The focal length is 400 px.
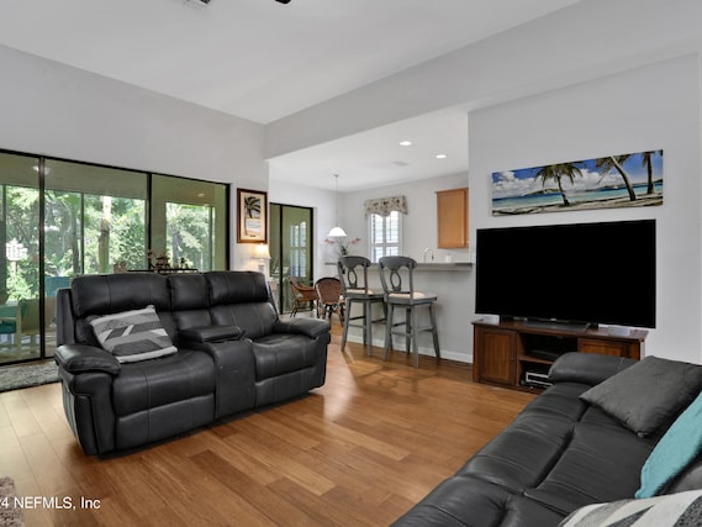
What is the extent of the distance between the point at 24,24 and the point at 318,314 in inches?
215

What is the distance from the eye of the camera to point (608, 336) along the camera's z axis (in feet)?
9.74

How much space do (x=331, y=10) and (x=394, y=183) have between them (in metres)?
4.97

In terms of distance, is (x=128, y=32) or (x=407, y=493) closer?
(x=407, y=493)

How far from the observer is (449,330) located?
4.54 m

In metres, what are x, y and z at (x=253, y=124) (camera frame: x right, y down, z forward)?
(-1.46, -2.09, 5.95)

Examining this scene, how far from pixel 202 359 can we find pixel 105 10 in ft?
9.86

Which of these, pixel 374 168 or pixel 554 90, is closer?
pixel 554 90

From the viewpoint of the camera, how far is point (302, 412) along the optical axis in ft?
9.83

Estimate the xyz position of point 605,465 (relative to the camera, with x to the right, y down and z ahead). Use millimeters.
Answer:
(839, 667, 1287)

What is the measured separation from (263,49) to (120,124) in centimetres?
206

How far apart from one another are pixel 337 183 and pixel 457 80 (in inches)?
173

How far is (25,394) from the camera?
3424 mm

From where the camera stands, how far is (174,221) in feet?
17.6

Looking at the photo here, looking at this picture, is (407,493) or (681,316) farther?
(681,316)

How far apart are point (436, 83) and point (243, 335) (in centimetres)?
301

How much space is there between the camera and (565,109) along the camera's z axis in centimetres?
337

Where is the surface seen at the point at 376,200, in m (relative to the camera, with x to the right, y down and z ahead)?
(0.56, -1.35, 8.44)

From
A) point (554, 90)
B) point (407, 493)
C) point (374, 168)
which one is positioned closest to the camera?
point (407, 493)

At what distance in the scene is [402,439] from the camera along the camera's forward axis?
2521 millimetres

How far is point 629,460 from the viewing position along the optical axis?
4.29ft

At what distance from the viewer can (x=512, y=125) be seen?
367cm

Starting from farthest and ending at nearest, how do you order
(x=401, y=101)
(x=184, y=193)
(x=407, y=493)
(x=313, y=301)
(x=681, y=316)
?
(x=313, y=301)
(x=184, y=193)
(x=401, y=101)
(x=681, y=316)
(x=407, y=493)
